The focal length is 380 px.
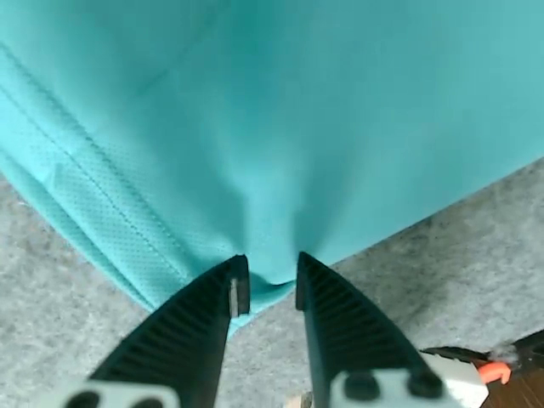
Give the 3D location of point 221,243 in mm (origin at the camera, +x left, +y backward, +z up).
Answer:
(18, -141, -14)

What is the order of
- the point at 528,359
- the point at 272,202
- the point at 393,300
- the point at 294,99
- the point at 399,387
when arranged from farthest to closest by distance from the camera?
1. the point at 528,359
2. the point at 393,300
3. the point at 272,202
4. the point at 294,99
5. the point at 399,387

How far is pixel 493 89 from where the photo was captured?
0.399 ft

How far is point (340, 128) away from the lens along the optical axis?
0.403 ft

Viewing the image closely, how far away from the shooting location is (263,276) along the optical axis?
15.3 cm

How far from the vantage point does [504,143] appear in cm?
13.4

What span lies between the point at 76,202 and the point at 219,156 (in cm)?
4.8

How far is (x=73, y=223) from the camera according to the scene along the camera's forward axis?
128 millimetres

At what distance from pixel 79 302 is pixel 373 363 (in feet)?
0.396

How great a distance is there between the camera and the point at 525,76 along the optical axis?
121 millimetres

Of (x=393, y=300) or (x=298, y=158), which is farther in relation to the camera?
(x=393, y=300)

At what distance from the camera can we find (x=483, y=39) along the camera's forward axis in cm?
11.2

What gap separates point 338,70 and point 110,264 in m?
0.101

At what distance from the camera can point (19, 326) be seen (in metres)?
0.157

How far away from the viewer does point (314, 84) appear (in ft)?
0.371

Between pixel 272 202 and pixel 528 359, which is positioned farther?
pixel 528 359

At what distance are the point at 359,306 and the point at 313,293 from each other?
0.54 inches

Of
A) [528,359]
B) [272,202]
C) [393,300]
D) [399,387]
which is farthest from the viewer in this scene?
[528,359]

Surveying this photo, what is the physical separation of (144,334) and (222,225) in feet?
0.174

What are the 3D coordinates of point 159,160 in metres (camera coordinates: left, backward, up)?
(0.035, -0.120, 0.014)

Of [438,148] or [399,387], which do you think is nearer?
[399,387]

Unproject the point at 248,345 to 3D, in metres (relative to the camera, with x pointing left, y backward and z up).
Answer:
(0.010, -0.183, -0.067)

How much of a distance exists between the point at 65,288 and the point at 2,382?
0.075 metres
